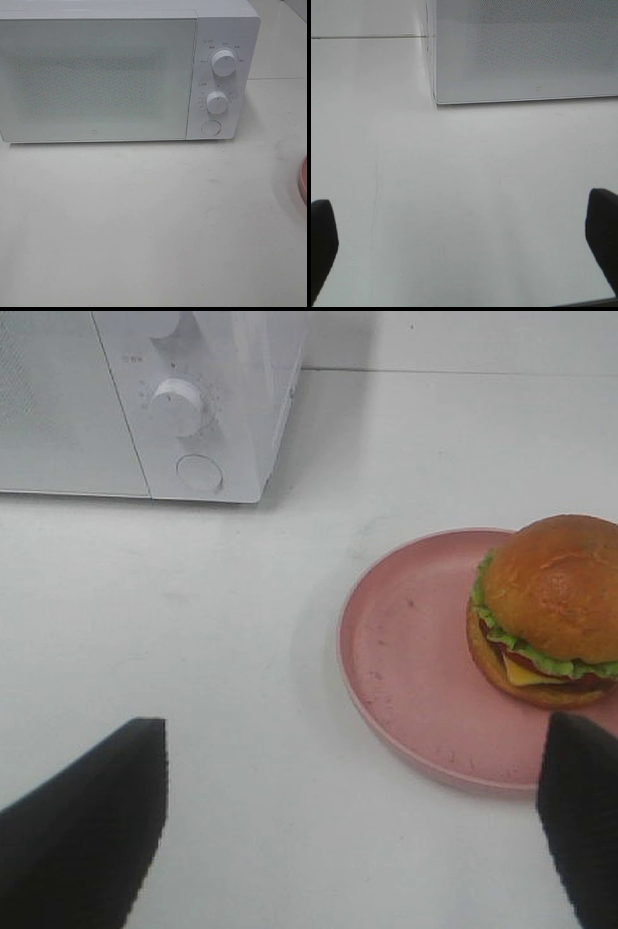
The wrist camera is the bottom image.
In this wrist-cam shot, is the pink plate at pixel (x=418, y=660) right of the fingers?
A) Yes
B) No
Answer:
A
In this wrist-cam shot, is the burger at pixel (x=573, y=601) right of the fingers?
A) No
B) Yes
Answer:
B
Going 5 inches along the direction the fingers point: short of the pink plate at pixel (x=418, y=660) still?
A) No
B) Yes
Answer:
B
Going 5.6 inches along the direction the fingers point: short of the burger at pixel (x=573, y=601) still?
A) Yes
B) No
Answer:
A
